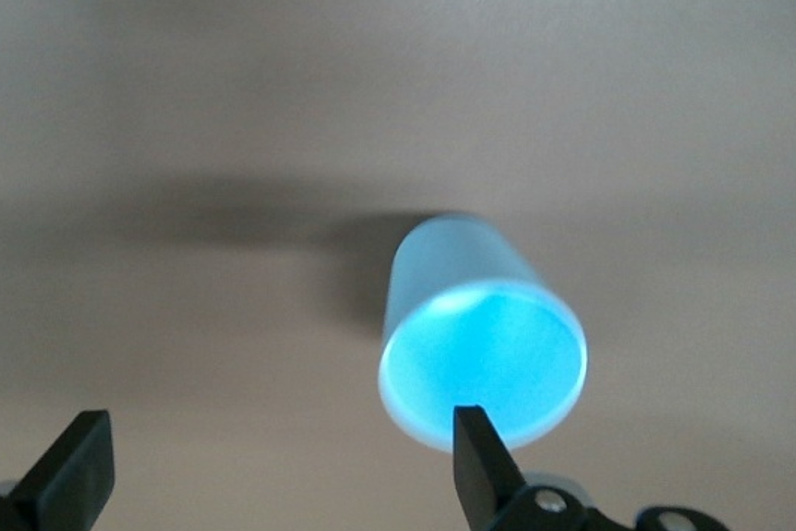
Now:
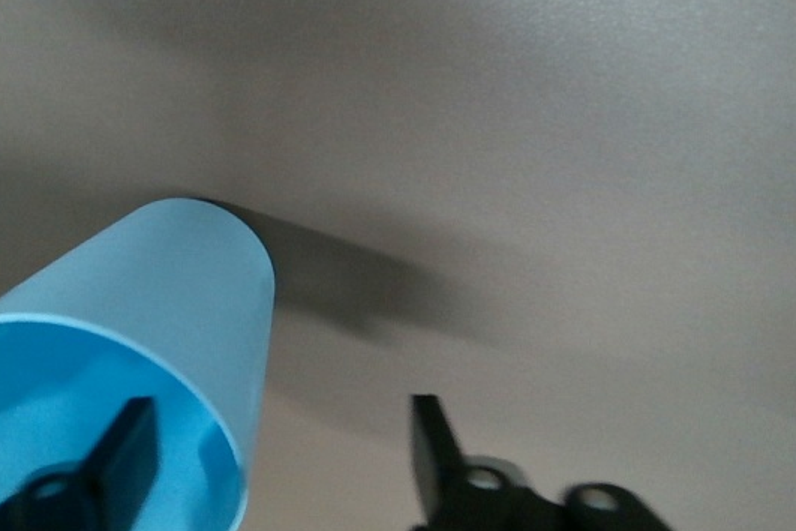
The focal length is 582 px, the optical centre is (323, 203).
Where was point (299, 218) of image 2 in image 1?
[519, 204]
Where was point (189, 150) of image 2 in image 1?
[441, 181]
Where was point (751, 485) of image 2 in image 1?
out of view
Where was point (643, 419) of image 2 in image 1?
[781, 273]
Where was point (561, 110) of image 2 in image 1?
[677, 89]
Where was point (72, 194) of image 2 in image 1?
[363, 232]
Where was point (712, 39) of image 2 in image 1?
[762, 22]
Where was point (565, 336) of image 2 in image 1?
[713, 231]
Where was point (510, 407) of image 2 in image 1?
[686, 292]
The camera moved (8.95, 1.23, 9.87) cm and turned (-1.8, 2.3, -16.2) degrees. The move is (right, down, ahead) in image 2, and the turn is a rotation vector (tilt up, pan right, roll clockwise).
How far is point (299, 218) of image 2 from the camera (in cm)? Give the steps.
Match in image 1: (519, 204)
Lens distortion: small
Without the rotation = (519, 204) rotated by (1.8, -2.3, 16.2) degrees = (488, 237)
Shift in x = 488 - 299 = 189 px
Pixels from centre = 488 - 323 = 165 px
Depth = (focal length * move right - pixels from centre * move ahead) / shift = (582 * 8.95 - 165 * 9.87) / 189 = (5208.9 - 1628.55) / 189 = 3580.35 / 189 = 18.9 cm
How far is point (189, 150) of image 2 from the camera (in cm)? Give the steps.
Match in image 1: (441, 181)
Lens distortion: small
Without the rotation = (441, 181) rotated by (1.8, -2.3, 16.2) degrees = (421, 193)
Shift in x = 421 - 189 = 232 px
Pixels from centre = 421 - 323 = 98 px
Depth = (focal length * move right - pixels from centre * move ahead) / shift = (582 * 8.95 - 98 * 9.87) / 232 = (5208.9 - 967.26) / 232 = 4241.64 / 232 = 18.3 cm
